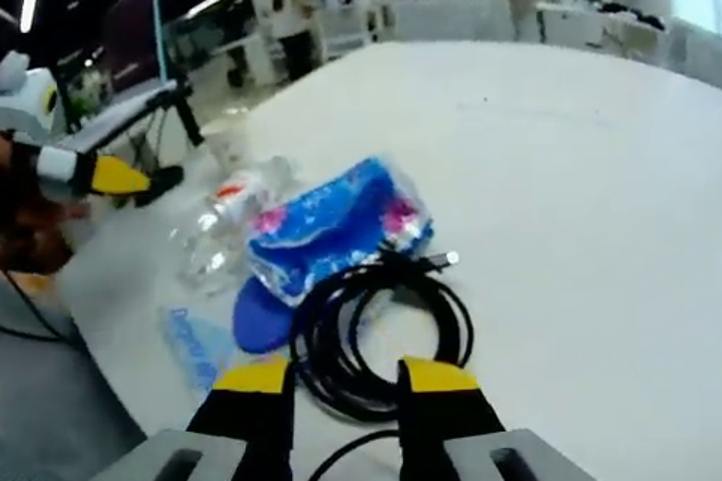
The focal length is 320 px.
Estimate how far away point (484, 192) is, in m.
0.284
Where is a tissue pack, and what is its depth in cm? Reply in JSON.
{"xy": [328, 225], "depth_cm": 23.9}
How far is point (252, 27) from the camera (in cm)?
380.6
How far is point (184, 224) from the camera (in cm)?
37.1
